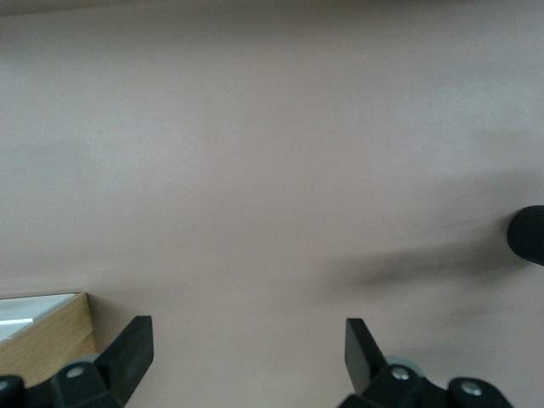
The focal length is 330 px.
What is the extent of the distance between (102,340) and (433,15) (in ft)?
2.635

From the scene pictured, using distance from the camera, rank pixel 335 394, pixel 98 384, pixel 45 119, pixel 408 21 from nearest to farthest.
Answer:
pixel 98 384 < pixel 408 21 < pixel 45 119 < pixel 335 394

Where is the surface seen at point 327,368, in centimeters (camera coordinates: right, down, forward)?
(9.8, 29.9, 59.9)

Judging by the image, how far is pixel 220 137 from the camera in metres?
0.556

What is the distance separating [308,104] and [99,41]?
1.188 feet

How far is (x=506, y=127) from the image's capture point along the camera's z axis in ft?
1.778

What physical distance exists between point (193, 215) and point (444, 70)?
48.3 centimetres

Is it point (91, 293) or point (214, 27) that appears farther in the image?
point (91, 293)

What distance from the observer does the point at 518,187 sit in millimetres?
553

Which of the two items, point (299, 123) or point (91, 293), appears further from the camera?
point (91, 293)

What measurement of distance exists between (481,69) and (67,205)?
2.428 feet

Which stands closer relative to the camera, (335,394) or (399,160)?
(399,160)

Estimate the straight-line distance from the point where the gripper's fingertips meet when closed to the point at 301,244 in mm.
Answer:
414

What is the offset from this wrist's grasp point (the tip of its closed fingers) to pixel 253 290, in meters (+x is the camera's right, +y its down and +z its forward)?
(-0.026, 0.091, 0.422)

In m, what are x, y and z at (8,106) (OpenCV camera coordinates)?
(-0.457, -0.170, 0.562)

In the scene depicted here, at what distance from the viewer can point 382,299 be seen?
1.907 ft

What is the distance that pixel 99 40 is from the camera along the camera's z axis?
0.542 metres

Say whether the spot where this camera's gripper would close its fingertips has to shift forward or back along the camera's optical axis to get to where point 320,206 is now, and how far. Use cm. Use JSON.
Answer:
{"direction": "forward", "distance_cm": 40.1}

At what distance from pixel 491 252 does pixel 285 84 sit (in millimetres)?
459

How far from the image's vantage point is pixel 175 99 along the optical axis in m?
0.550

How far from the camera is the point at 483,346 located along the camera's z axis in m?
0.586

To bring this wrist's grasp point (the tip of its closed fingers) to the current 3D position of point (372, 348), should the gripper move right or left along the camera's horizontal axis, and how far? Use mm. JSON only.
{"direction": "right", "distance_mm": 48}

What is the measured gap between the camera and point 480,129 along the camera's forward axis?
0.543 m

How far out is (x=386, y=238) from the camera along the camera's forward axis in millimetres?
569

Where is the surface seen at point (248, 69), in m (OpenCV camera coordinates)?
(-0.042, -0.225, 0.541)

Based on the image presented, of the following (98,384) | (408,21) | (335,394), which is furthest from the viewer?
(335,394)

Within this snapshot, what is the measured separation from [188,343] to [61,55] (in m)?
0.547
